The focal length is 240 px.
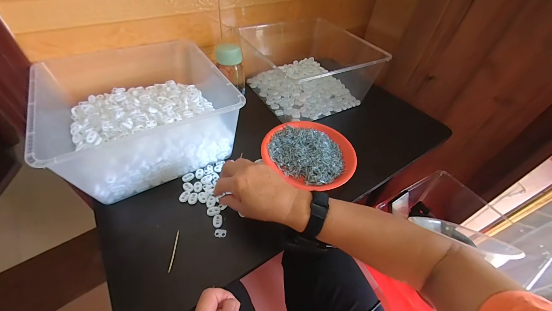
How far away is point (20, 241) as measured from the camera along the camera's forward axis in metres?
1.100

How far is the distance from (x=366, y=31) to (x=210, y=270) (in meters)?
0.986

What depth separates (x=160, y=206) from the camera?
501 millimetres

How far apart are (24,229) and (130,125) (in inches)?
48.16

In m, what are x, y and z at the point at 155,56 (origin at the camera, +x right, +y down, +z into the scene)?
(-0.285, -0.234, 0.558)

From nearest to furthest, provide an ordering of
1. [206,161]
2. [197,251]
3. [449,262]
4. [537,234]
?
1. [449,262]
2. [206,161]
3. [197,251]
4. [537,234]

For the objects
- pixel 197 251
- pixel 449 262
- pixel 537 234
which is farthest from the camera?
pixel 537 234

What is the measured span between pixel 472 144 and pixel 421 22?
0.362 meters

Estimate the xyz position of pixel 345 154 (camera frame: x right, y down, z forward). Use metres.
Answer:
(0.149, -0.002, 0.507)

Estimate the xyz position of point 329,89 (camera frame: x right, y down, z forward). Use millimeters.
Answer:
(159, -196, 697)

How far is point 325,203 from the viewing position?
1.093 ft

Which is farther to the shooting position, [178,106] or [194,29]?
[194,29]

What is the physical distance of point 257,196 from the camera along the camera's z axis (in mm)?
329

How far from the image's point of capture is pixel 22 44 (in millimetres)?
416

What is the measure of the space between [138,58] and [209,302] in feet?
1.761

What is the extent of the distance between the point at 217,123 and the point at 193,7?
28.3cm

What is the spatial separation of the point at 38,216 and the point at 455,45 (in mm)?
1805

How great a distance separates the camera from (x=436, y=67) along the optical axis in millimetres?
643

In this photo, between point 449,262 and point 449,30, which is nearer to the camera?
point 449,262

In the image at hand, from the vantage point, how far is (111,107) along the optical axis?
474 millimetres

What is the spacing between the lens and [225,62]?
1.851ft

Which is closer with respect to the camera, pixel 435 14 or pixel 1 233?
pixel 435 14

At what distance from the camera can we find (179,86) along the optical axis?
0.580 metres
